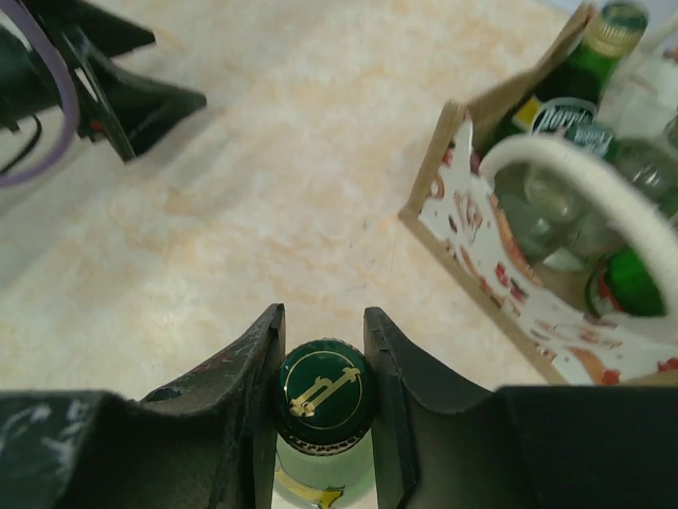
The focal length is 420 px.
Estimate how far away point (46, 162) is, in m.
0.238
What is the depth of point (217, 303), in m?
0.355
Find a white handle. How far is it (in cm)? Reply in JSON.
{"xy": [648, 232], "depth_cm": 12.0}
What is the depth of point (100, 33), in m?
0.345
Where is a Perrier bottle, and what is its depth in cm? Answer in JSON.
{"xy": [566, 100], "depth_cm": 26.0}
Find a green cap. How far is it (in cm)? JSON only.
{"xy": [325, 386], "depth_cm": 10.3}
